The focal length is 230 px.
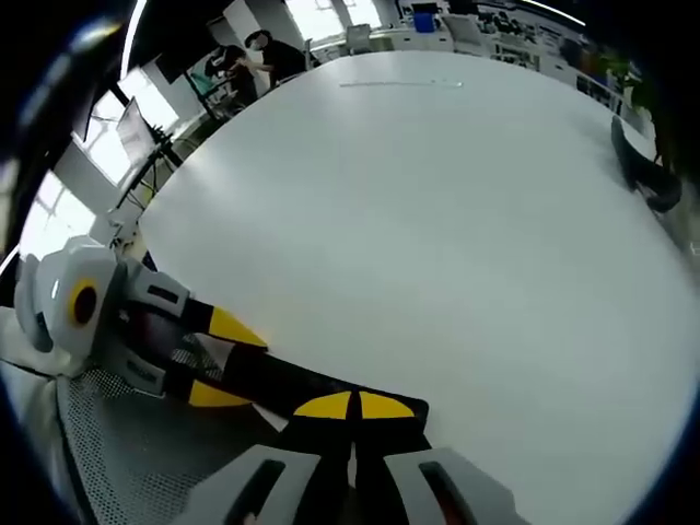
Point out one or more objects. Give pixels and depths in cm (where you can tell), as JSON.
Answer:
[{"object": "table", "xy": [438, 218], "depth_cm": 18.0}, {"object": "remote control", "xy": [296, 385]}]

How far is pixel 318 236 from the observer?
208 millimetres

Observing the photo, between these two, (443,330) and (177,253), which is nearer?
(443,330)

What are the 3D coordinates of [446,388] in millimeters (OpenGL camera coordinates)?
(60, -68, -125)

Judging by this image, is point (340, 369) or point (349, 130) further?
point (349, 130)

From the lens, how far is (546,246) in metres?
0.14

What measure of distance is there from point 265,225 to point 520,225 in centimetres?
25.5

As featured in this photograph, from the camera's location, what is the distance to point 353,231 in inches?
7.81

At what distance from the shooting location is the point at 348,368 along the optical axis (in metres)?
0.15

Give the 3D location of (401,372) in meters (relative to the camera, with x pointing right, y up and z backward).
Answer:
(0.032, -0.059, -0.138)

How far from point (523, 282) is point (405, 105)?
33.0 cm

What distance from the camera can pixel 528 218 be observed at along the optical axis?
15.5 cm

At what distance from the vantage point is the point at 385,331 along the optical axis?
153mm

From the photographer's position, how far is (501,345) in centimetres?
12.5

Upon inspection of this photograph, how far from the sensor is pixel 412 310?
154 mm

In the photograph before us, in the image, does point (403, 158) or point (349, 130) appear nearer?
point (403, 158)

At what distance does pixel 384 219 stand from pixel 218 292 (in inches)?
7.28

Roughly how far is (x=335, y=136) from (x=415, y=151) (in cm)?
13.2
